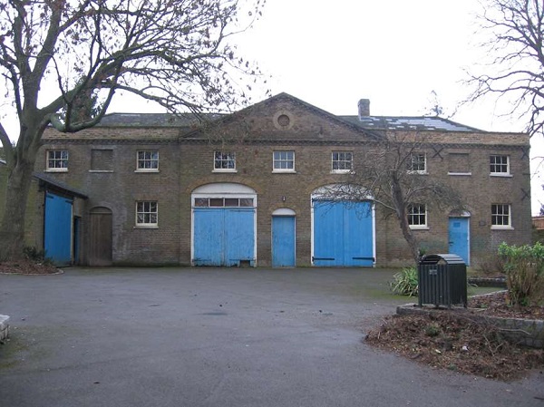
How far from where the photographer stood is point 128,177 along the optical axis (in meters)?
25.4

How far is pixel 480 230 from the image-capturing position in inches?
1024

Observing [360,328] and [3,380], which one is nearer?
[3,380]

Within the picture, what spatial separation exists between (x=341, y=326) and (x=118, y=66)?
35.5 ft

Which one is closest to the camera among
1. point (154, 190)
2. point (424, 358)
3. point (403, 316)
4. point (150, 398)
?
point (150, 398)

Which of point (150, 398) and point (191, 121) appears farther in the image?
point (191, 121)

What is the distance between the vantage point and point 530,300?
25.6ft

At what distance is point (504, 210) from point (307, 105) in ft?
37.8

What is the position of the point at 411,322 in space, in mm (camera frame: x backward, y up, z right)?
(-7199, -1660, 1945)

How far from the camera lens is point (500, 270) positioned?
16969 millimetres

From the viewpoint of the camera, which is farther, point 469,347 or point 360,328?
point 360,328

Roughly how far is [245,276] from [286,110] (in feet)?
33.7

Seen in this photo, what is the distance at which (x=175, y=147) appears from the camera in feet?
84.0

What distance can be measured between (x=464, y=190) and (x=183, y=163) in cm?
1419

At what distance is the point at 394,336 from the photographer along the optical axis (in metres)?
6.96

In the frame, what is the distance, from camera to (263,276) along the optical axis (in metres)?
19.0

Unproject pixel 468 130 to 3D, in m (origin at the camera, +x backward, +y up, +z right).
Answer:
(-26.97, 3.80, 10.28)

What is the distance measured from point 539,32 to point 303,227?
42.0ft

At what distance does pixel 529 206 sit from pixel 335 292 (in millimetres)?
17558

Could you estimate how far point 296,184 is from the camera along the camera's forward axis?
2530 centimetres

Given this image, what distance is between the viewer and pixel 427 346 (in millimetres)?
6496

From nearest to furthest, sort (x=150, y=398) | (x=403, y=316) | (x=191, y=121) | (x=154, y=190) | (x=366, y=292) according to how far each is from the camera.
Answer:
(x=150, y=398) < (x=403, y=316) < (x=366, y=292) < (x=191, y=121) < (x=154, y=190)

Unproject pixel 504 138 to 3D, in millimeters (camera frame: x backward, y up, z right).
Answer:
(-26750, 3390, 12077)
